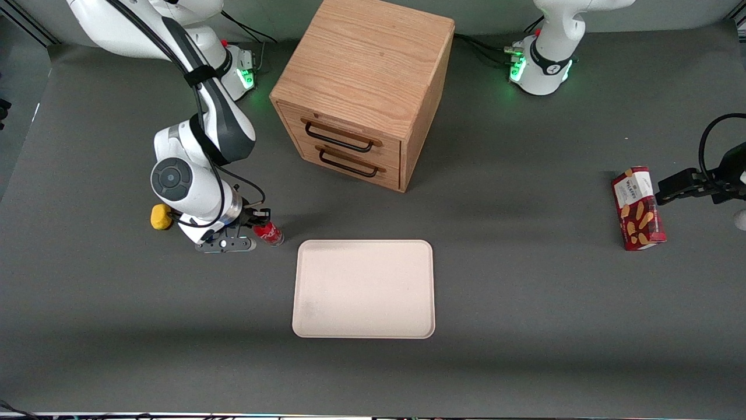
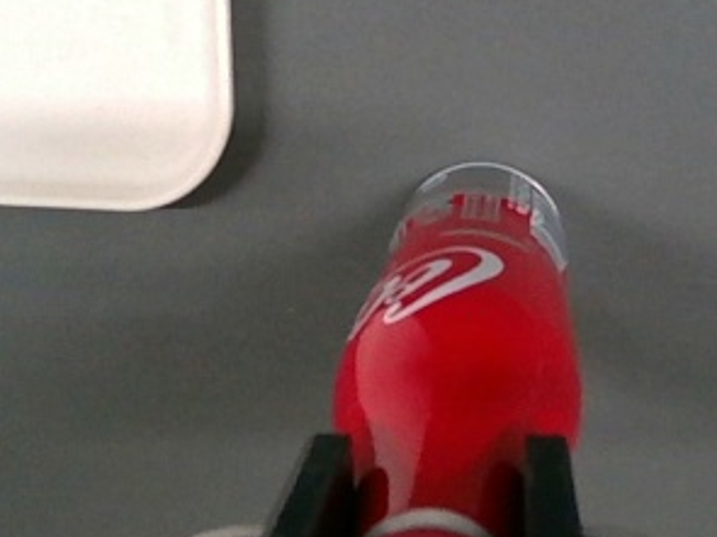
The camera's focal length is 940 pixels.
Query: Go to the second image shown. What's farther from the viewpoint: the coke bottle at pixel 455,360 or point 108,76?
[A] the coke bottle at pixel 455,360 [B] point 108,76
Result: B
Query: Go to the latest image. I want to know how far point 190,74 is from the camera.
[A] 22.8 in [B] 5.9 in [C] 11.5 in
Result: C
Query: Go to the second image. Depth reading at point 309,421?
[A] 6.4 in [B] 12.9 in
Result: B
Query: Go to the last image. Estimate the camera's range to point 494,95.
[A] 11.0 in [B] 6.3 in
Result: A
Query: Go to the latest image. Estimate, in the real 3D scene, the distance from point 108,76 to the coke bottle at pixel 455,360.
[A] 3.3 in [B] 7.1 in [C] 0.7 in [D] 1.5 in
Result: B
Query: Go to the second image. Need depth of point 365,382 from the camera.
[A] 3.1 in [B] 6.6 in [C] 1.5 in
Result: B
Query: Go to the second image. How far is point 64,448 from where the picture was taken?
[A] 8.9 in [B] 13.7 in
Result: B
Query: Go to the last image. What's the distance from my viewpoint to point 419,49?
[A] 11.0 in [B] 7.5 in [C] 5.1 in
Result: A
